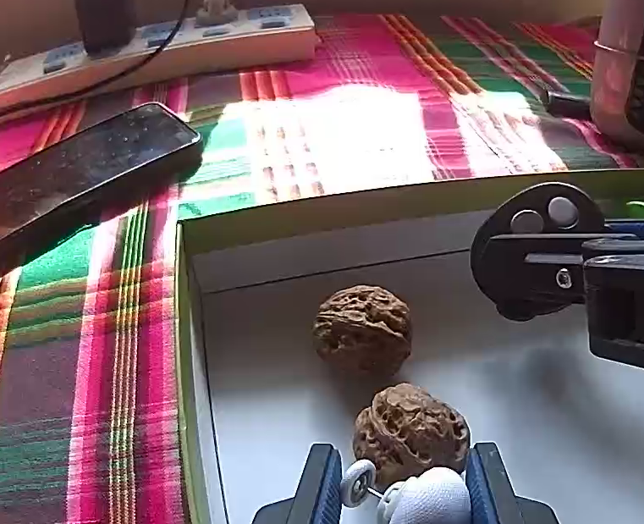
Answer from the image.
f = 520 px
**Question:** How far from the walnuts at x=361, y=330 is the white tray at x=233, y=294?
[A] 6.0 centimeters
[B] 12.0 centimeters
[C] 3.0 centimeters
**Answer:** A

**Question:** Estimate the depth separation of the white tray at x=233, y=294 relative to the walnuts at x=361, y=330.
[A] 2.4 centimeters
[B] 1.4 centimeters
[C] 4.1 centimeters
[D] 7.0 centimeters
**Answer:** C

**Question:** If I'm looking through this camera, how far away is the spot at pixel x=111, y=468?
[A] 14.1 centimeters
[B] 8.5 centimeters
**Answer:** A

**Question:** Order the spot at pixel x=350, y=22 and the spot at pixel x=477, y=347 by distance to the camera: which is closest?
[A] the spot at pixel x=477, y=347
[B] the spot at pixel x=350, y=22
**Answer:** A

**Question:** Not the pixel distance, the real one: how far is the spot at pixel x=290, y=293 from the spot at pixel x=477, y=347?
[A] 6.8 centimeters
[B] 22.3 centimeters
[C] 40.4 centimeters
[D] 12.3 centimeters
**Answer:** A

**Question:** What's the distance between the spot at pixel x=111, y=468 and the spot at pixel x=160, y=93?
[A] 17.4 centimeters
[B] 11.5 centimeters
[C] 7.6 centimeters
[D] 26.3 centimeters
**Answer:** D

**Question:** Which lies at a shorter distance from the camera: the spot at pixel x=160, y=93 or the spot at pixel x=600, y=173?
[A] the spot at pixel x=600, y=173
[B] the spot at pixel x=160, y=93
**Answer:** A

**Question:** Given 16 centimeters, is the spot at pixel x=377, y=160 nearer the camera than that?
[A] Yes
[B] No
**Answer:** B

